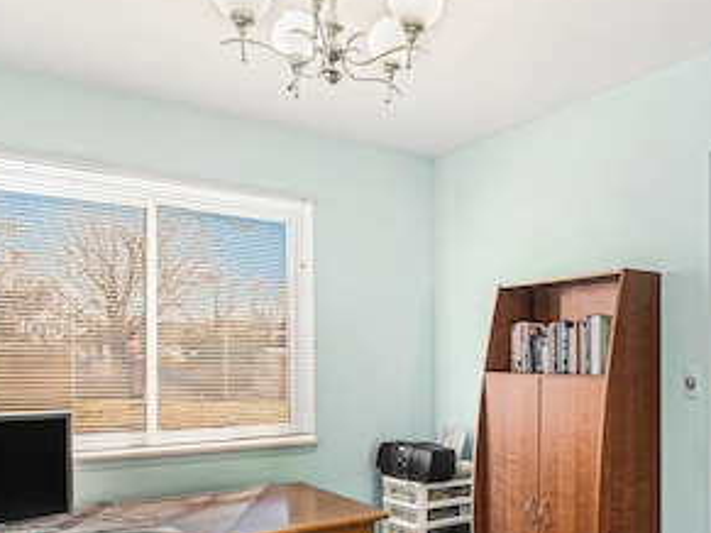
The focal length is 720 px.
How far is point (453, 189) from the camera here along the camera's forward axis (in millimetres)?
4368

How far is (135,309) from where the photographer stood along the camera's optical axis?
3.66 metres

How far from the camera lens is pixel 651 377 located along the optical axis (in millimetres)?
2889

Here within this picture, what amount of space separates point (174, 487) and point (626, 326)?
227 cm

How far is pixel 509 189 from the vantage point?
392 cm

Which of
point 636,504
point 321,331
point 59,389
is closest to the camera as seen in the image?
point 636,504

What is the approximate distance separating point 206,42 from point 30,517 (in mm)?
1926

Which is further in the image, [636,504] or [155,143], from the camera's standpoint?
[155,143]

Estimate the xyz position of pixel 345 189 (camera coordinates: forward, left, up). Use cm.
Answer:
(424, 3, 41)

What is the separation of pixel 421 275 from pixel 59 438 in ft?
7.34

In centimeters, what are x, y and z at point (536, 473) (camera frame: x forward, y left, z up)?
(308, -82, -93)

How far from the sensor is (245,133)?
398cm

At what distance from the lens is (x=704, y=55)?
2.90 m

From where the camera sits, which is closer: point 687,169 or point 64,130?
point 687,169

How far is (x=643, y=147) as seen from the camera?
10.3 feet

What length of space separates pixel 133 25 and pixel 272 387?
6.03 ft

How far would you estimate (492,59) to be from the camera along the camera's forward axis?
3.10 meters

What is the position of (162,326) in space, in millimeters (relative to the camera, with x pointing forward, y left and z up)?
(3701, 909, -313)

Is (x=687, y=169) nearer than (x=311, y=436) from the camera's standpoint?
Yes

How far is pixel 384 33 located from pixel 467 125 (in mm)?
1710

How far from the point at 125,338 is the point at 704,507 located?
8.96 feet

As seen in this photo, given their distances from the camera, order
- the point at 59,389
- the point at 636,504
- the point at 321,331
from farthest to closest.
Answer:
the point at 321,331
the point at 59,389
the point at 636,504

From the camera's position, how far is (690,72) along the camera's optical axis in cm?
296
